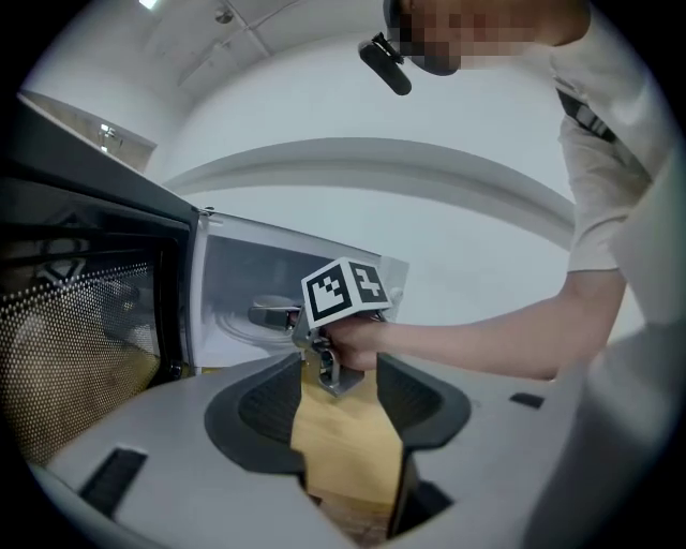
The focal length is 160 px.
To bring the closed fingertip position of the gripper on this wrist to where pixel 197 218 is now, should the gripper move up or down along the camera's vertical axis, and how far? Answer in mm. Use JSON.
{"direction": "up", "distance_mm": 123}

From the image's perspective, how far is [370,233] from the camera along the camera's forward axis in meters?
0.72

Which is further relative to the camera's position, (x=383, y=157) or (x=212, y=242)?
(x=383, y=157)

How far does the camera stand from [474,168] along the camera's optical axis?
1.664ft

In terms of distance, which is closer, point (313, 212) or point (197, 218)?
point (197, 218)

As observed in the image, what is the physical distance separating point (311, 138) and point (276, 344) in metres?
0.85

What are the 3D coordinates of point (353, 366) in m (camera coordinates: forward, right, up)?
(0.184, 0.013, -0.114)

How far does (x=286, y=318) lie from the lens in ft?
0.66

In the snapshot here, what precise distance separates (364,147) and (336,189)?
0.807 feet

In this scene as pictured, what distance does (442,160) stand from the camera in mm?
545

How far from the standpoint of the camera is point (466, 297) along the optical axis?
0.59 metres

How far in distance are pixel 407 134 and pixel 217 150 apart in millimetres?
1348

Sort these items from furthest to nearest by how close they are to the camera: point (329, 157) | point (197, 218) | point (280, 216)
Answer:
point (280, 216) → point (329, 157) → point (197, 218)

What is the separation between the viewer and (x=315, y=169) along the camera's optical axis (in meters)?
0.81

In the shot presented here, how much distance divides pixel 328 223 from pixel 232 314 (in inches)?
23.47

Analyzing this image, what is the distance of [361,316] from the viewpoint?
0.19 m

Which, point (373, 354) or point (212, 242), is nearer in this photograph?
point (373, 354)

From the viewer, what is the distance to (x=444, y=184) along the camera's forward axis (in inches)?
24.37

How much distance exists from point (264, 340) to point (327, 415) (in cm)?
17.4

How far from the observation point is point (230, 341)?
24.7 centimetres

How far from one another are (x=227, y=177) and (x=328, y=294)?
1511 millimetres

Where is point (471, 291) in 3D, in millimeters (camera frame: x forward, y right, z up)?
(587, 550, -73)

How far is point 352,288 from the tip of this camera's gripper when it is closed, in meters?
0.07

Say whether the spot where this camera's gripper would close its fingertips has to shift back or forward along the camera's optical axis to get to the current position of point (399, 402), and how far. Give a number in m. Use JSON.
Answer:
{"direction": "back", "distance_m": 0.028}

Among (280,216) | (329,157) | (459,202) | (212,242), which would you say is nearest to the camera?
(212,242)

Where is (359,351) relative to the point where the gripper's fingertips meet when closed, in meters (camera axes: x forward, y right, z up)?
(0.071, 0.012, -0.039)

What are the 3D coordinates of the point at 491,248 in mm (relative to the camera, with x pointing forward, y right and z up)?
(559, 652, 114)
